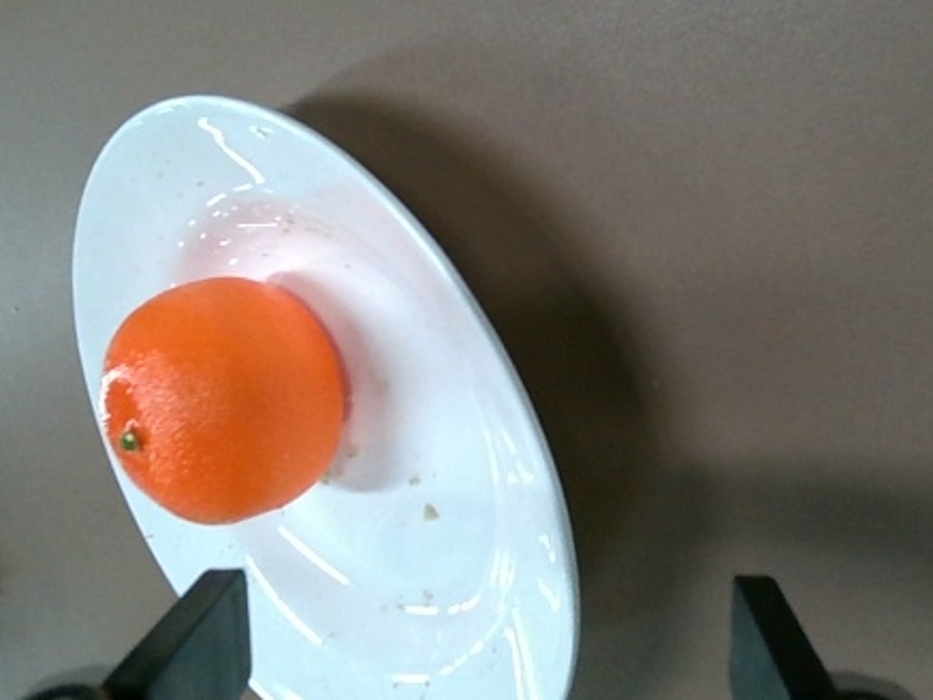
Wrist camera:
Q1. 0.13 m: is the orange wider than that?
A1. No

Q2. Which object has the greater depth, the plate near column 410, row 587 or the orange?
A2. plate

